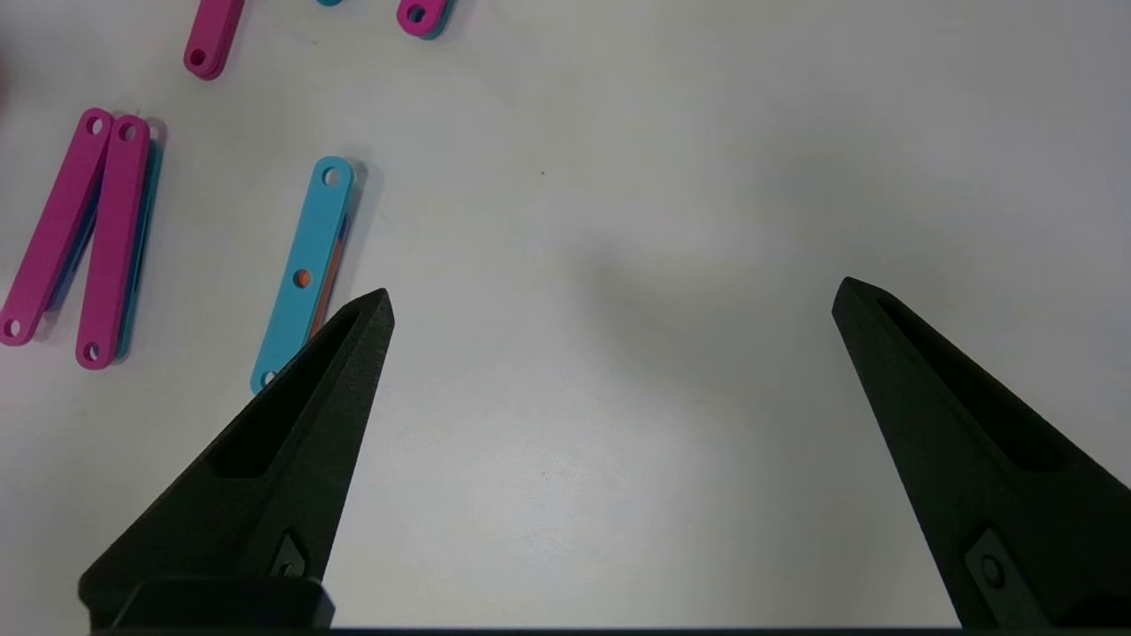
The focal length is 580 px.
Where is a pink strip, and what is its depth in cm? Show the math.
Location: (124, 179)
Endpoints: (94, 368), (132, 116)
Size in the image = √((132 - 94)² + (368 - 116)²) = 255 px
Actual size ≈ 12.8 cm
Distance = focal length × actual size / size in the image = 580 × 12.8 / 255 = 29.1 cm
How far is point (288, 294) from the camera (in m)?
0.269
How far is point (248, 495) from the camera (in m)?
0.075
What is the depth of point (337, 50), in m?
0.286
